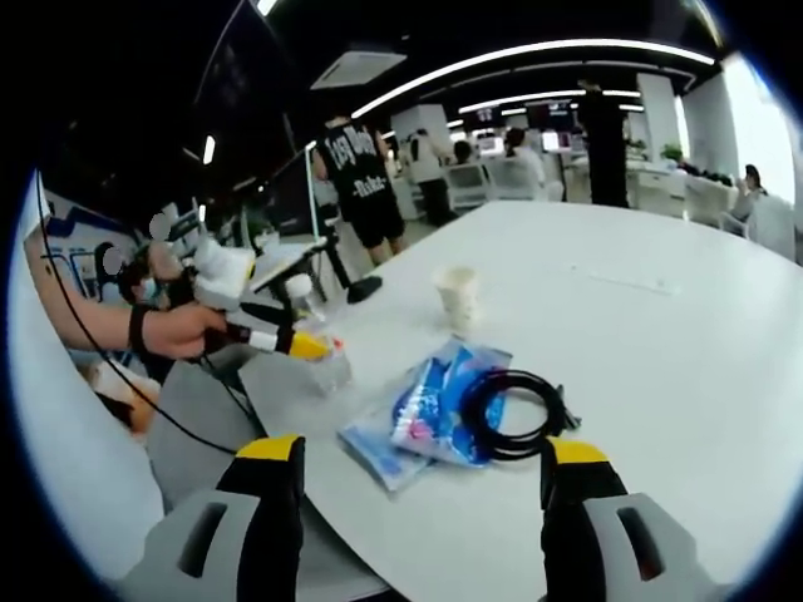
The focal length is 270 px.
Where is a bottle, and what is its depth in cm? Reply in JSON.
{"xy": [320, 358], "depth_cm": 31.3}
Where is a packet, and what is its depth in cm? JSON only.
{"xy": [420, 415], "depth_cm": 27.8}
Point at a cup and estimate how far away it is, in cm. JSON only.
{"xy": [458, 297], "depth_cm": 38.7}
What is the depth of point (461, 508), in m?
0.198
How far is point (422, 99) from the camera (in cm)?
392.4
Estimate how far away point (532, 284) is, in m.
0.475
